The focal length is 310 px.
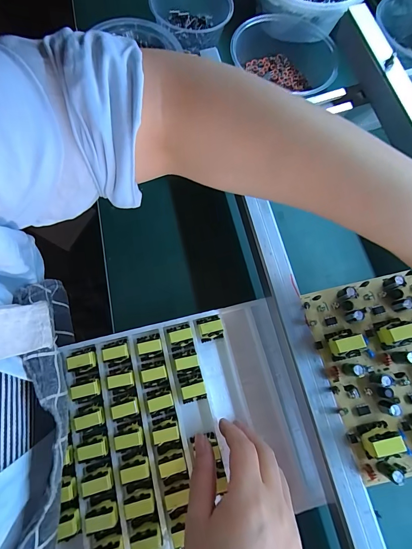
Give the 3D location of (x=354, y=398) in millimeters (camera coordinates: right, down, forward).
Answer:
(120, 100, 266)

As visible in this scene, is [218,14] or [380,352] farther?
[218,14]

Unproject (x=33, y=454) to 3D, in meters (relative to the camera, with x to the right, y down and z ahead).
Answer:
(-0.118, 0.122, 0.213)

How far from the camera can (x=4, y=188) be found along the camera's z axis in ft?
0.497

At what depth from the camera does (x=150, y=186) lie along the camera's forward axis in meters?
0.351

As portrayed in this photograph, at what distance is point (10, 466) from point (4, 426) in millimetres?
24

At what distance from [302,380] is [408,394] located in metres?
0.083

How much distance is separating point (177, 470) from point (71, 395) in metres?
0.111

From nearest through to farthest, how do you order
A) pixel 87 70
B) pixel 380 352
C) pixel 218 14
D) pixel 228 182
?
1. pixel 87 70
2. pixel 228 182
3. pixel 380 352
4. pixel 218 14

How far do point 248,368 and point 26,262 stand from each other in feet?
0.746

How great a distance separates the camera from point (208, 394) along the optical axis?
308 millimetres

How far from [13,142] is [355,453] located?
1.030 ft

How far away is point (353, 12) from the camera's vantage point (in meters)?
0.381

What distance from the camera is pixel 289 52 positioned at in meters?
0.517

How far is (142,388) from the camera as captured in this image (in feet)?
0.981

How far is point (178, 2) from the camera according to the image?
0.439 meters

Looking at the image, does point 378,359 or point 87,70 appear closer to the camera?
point 87,70

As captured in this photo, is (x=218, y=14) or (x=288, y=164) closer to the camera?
(x=288, y=164)

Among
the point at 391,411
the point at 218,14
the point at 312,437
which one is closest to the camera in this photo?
the point at 391,411

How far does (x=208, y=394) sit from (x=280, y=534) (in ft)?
0.386

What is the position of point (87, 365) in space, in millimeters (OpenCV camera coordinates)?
(-110, 83, 286)

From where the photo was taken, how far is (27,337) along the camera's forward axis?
20.6 cm

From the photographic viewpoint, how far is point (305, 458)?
0.303 metres
